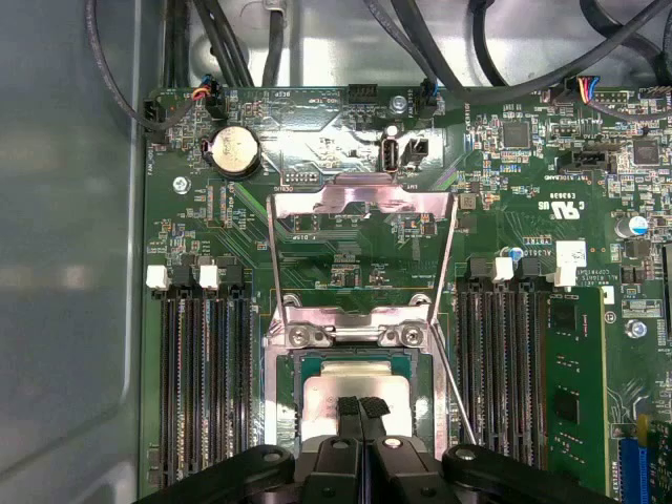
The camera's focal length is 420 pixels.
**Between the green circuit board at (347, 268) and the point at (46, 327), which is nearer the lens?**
The point at (46, 327).

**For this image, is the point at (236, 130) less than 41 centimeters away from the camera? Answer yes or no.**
Yes.

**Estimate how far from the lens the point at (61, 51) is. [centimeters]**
12.8 centimeters.

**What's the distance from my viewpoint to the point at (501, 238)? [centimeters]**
18.0 centimeters.

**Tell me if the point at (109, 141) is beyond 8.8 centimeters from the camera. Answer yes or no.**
Yes.

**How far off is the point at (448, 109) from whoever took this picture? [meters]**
0.184 meters.

